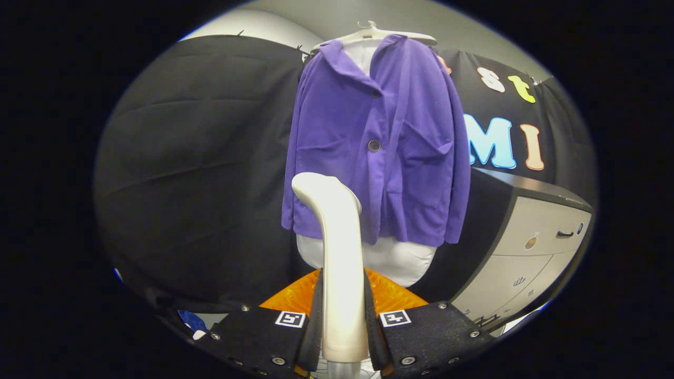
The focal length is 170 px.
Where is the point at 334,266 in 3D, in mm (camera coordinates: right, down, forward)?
(-6, 58, 116)

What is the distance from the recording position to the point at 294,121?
0.376m

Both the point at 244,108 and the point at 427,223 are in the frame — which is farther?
the point at 244,108

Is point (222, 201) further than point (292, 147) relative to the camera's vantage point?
Yes

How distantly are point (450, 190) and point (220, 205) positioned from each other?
879 millimetres

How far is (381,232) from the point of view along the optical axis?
12.20 inches

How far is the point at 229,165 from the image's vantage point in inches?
26.75

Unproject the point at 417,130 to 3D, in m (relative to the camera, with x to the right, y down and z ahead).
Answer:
(0.124, -0.124, 0.248)

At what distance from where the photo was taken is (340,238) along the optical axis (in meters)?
0.129

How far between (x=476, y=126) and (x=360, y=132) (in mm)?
750

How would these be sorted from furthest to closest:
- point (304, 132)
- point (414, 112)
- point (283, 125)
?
point (283, 125) → point (304, 132) → point (414, 112)

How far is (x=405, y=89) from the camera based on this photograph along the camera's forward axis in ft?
0.791

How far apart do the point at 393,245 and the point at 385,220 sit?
0.210 ft

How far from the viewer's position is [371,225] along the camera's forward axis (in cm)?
28.7

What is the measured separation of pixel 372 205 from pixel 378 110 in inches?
7.66

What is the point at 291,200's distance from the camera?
43.3cm

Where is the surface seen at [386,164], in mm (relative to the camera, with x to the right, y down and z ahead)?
(73, -60, 275)

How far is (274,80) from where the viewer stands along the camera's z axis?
2.402ft

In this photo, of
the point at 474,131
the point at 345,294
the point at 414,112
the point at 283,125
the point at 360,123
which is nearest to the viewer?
the point at 345,294

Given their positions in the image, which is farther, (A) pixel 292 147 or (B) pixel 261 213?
(B) pixel 261 213

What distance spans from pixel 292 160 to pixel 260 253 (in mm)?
770

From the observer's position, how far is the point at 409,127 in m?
0.248

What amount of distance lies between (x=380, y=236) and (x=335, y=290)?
22.6cm
